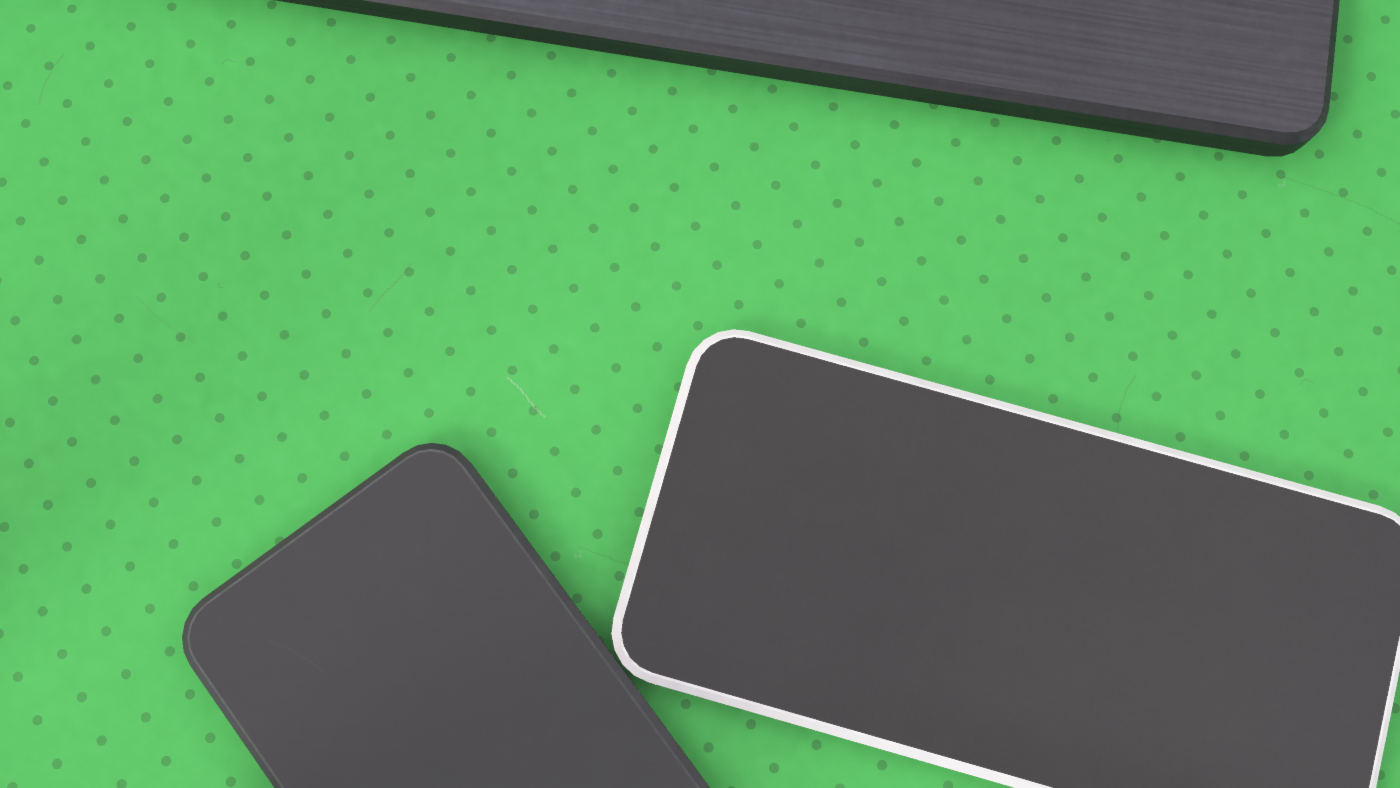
the point at 825,501 z-depth	33.4 centimeters
depth to the point at 1217,178	35.5 centimeters
the point at 887,510 camera depth	33.3 centimeters
the point at 413,764 depth value	32.4 centimeters
lens-to-point at 1349,740 distance	32.6 centimeters
